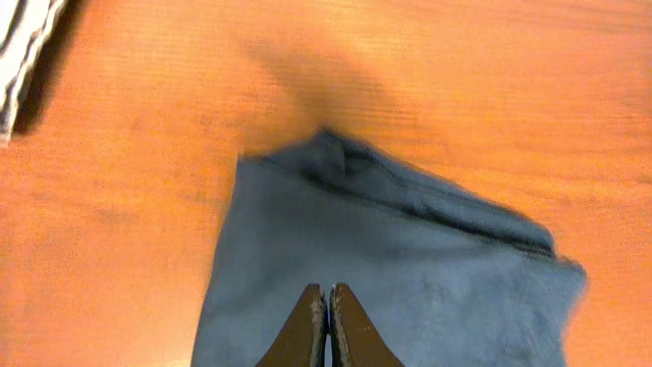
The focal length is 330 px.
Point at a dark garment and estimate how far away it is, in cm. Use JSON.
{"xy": [342, 218], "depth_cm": 25.7}
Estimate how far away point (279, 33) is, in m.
0.299
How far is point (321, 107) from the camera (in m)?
0.283
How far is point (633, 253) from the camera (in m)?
0.284
